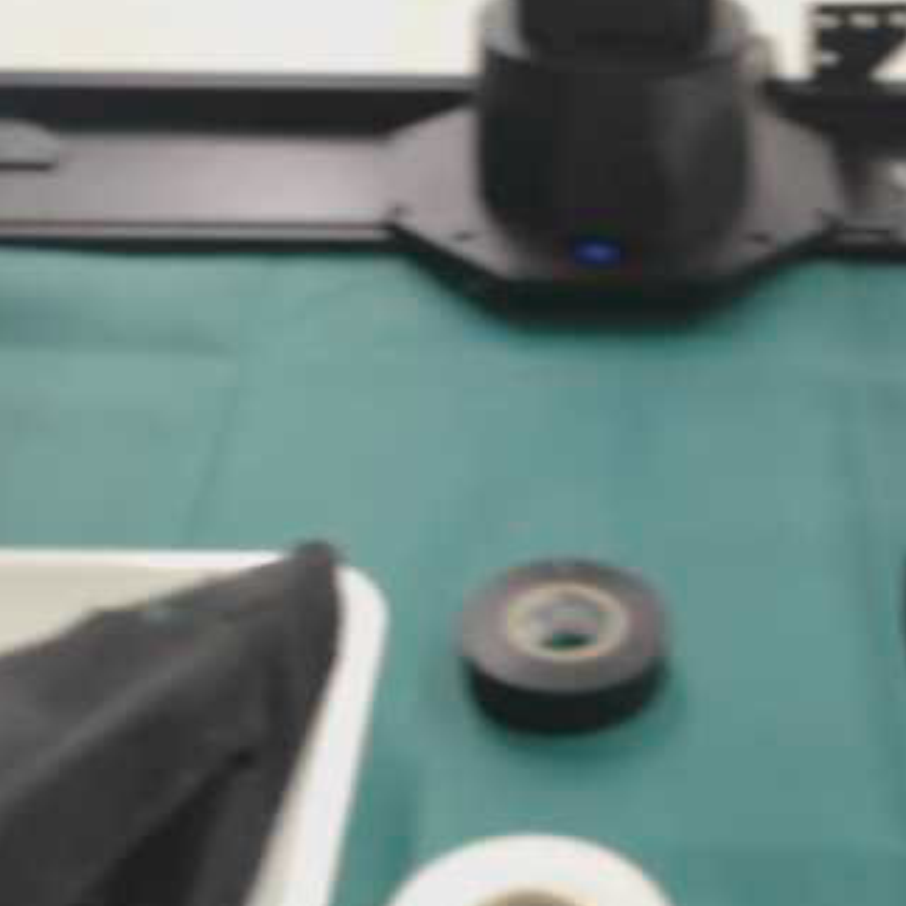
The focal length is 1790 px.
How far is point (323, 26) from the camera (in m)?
2.68
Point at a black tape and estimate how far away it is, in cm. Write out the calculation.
Location: (565, 640)
Edges: (464, 646), (666, 646)
Size in the image = 666 - 464 = 202 px
Physical size: about 6.4 cm
Distance from the camera = focal length * physical size / size in the image = 1790 * 6.4 / 202 = 56.7 cm
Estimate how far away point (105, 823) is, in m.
0.11
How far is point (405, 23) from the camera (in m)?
2.69
